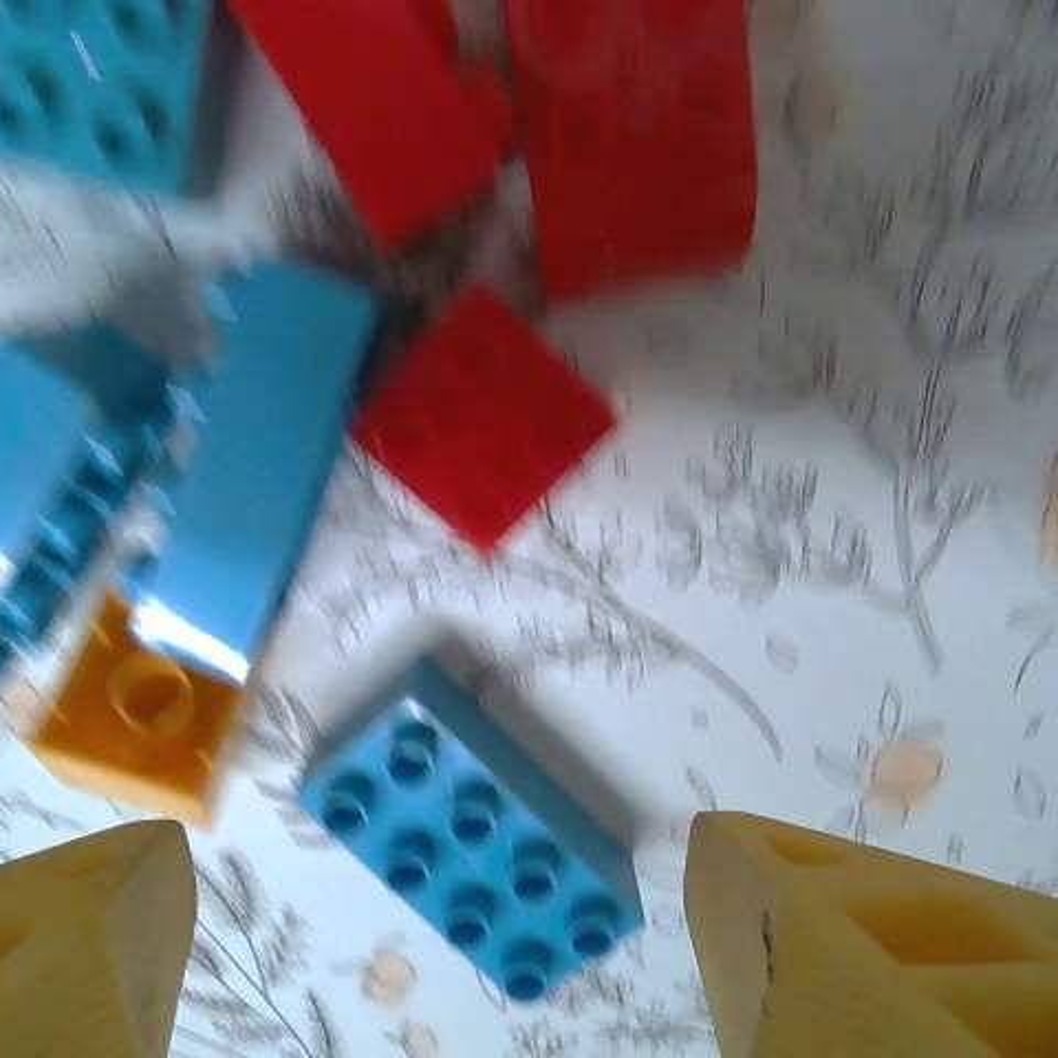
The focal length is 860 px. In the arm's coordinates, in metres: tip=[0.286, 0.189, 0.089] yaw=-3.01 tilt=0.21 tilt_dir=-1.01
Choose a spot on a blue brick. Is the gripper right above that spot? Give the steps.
Blue brick: pixel (466, 827)
Going straight down, the gripper lands at: (468, 623)
Gap right in the image ≈ 0.001 m
Gap up in the image ≈ -0.032 m
Image right, in the arm's axes = (cos(yaw), sin(yaw)) = (cos(-3.01), sin(-3.01)) = (-0.991, -0.131)
Image up, in the arm's axes = (-sin(yaw), cos(yaw)) = (0.131, -0.991)
Move = gap right * image right + gap up * image up = 0.001 * (-0.991, -0.131) + (-0.032) * (0.131, -0.991) = (-0.005, 0.032) m
New position = tip + move = (0.286, 0.189) + (-0.005, 0.032) = (0.281, 0.221) m
Length of the move = sqrt((-0.005)^2 + 0.032^2) = 0.032 m
Lined up (within 0.02 m)? 0.032 >= 0.02, so no
